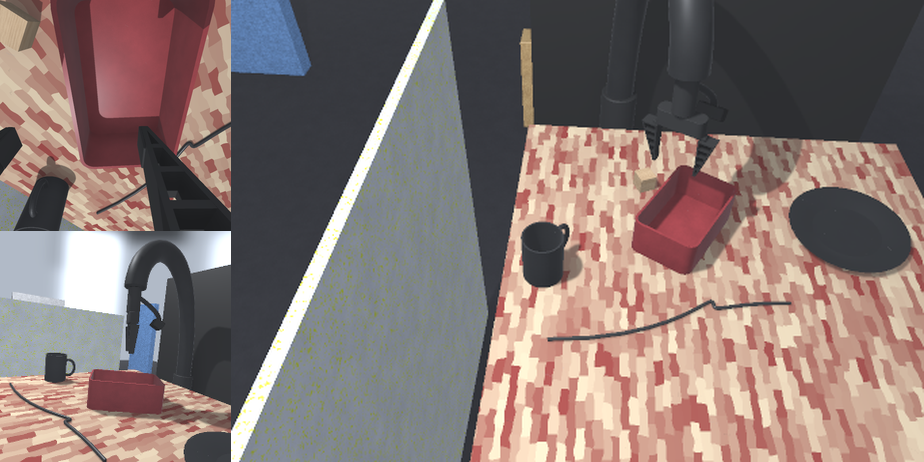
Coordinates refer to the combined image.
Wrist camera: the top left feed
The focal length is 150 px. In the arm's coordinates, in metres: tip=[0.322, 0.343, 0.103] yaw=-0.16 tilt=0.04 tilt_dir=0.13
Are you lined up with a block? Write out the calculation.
Block: at (17, 27)
Going straight down, the gripper lands at: (94, 75)
Offset right in the image ≈ -0.074 m
Offset up in the image ≈ 0.062 m
Image right, in the arm's axes = (cos(yaw), sin(yaw)) = (cos(-0.16), sin(-0.16)) = (0.987, -0.159)
Image up, in the arm's axes = (-sin(yaw), cos(yaw)) = (0.159, 0.987)
Move = offset right × image right + offset up × image up = -0.074 × (0.987, -0.159) + 0.062 × (0.159, 0.987) = (-0.063, 0.073) m
Target = tip + move = (0.322, 0.343) + (-0.063, 0.073) = (0.259, 0.416) m
Distance to move = √((-0.063)² + 0.073²) = 0.096 m
Lined up (within 0.02 m)? 0.096 ≥ 0.02, so no
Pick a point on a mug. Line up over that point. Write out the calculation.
Mug: at (44, 206)
Going straight down, the gripper lands at: (94, 75)
Offset right in the image ≈ -0.106 m
Offset up in the image ≈ -0.223 m
Image right, in the arm's axes = (cos(yaw), sin(yaw)) = (cos(-0.16), sin(-0.16)) = (0.987, -0.159)
Image up, in the arm's axes = (-sin(yaw), cos(yaw)) = (0.159, 0.987)
Move = offset right × image right + offset up × image up = -0.106 × (0.987, -0.159) + (-0.223) × (0.159, 0.987) = (-0.140, -0.203) m
Target = tip + move = (0.322, 0.343) + (-0.140, -0.203) = (0.182, 0.140) m
Distance to move = √((-0.140)² + (-0.203)²) = 0.247 m
Already lined up (within 0.02 m)? 0.247 ≥ 0.02, so no
